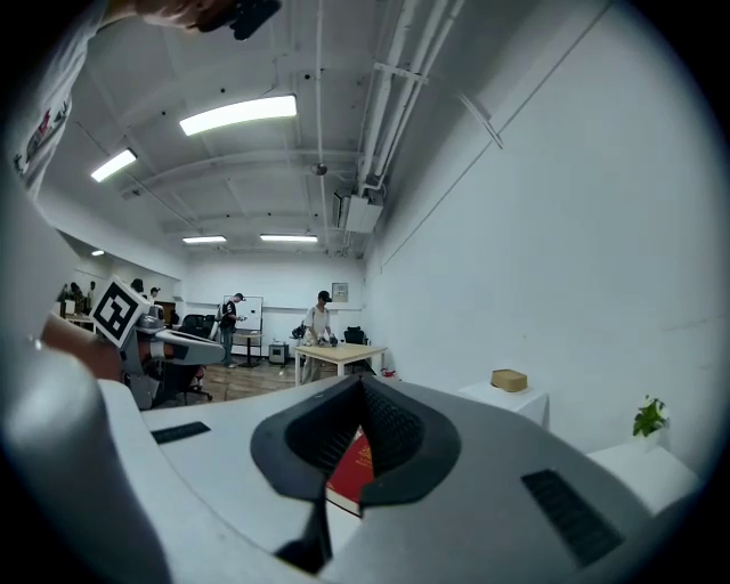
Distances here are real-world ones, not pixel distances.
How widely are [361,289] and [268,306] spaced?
266.4 cm

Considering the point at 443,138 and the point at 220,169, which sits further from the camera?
the point at 220,169

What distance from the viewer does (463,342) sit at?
1049mm

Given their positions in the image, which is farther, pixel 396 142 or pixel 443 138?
pixel 396 142

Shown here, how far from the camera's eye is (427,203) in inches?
61.31

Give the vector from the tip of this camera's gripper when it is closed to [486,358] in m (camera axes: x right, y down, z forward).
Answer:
(0.721, 0.348, 0.734)

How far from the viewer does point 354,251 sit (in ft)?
15.890

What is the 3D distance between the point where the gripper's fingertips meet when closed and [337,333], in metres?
4.779

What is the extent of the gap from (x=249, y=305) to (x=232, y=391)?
273.6cm

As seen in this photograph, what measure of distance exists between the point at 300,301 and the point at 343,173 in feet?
11.267

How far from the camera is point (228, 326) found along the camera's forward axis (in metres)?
3.339

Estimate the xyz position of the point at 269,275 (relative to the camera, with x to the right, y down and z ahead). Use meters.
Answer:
(-2.668, -0.405, 4.587)

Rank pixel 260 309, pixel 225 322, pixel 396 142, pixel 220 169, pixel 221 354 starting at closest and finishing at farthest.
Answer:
pixel 221 354 < pixel 396 142 < pixel 220 169 < pixel 225 322 < pixel 260 309

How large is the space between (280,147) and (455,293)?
9.512 feet

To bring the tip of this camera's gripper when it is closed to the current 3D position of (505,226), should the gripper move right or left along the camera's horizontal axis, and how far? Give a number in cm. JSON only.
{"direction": "right", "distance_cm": 75.8}

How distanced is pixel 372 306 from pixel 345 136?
3.172 metres

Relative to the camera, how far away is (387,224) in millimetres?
2902

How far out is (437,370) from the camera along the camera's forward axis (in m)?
1.320

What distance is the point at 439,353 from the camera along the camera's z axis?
1319mm

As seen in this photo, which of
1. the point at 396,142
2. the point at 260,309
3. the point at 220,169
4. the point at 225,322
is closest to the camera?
the point at 396,142

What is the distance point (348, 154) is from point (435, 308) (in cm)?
235.3

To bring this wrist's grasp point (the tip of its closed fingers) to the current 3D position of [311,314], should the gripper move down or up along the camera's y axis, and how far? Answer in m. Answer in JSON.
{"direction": "down", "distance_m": 0.367}

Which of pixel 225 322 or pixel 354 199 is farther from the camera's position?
pixel 225 322

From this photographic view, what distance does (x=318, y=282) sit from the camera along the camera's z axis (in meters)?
4.798

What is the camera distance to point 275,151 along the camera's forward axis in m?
1.909

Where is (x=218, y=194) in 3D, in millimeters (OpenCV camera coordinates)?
(-2881, -1897, 2585)

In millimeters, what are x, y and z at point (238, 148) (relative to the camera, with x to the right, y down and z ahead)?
(-1838, -2086, 1798)
